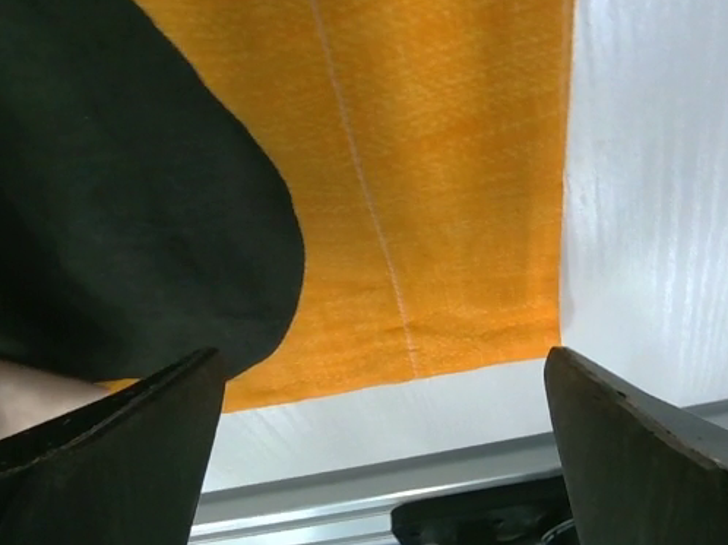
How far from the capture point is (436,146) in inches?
4.97

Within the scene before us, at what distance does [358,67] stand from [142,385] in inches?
3.01

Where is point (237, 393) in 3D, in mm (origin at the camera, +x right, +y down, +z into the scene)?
(-42, 40, 192)

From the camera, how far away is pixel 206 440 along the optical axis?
0.14 m

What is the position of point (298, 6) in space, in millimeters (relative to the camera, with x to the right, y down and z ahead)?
(-12, -48, 105)

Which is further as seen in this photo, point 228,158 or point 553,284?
point 553,284

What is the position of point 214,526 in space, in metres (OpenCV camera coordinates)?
(-0.072, 0.122, 0.277)

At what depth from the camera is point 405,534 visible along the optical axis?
277mm

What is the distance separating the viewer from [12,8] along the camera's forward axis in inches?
4.13

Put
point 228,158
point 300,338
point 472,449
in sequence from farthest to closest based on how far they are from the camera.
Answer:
point 472,449 → point 300,338 → point 228,158

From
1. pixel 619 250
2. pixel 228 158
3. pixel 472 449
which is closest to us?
pixel 228 158

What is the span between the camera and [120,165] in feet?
0.42

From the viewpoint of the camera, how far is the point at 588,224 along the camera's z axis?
0.14 m

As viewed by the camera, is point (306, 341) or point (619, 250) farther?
point (306, 341)

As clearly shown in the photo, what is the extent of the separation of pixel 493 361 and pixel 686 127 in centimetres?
9.0

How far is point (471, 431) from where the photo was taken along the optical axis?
0.720 feet

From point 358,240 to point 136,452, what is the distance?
7.1 centimetres

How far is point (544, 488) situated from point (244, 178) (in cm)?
20.2

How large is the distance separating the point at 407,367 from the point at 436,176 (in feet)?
0.24

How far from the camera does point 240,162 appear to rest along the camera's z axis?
0.421 ft

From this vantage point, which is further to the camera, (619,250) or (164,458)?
(619,250)

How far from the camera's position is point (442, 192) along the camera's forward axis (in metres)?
0.14

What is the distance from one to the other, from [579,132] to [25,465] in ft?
0.39
